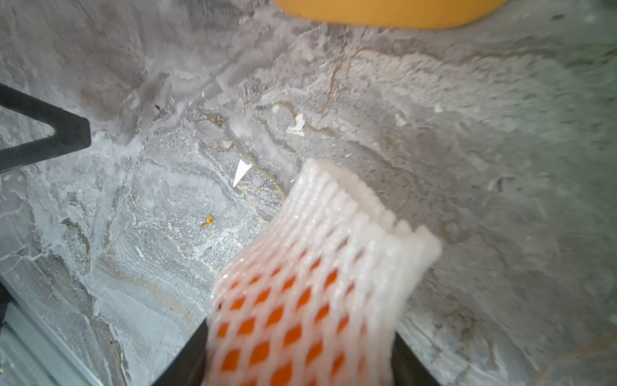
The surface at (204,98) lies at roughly 15.7 centimeters from the camera.
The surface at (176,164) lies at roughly 16.5 centimeters from the camera.
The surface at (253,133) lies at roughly 14.6 centimeters from the camera.
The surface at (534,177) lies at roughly 10.5 centimeters from the camera.
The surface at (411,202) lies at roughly 12.0 centimeters from the camera.
